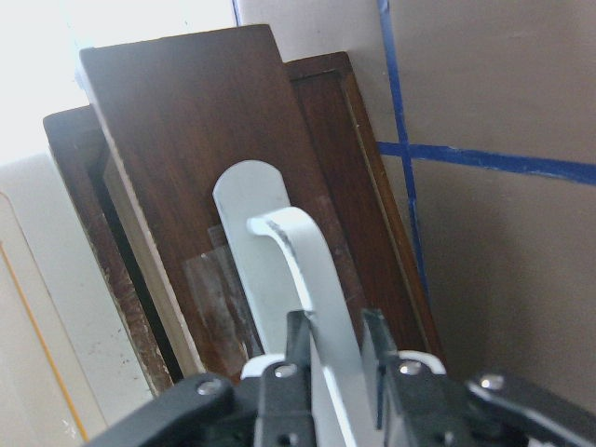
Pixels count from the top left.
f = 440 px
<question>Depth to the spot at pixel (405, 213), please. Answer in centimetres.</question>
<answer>Estimated at 32.8cm.</answer>
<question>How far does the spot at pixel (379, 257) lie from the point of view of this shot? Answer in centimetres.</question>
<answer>It's 32.8cm away.</answer>
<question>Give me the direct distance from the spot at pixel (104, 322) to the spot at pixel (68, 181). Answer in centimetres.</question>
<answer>Approximately 8.9cm.</answer>
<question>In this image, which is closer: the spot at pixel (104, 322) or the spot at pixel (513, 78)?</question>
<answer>The nearer one is the spot at pixel (513, 78).</answer>
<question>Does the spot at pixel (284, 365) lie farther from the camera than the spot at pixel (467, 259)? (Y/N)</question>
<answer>N</answer>
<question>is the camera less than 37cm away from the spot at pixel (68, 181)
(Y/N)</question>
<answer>Y</answer>
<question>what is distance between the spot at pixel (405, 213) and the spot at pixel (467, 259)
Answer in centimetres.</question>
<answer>~6.0cm</answer>
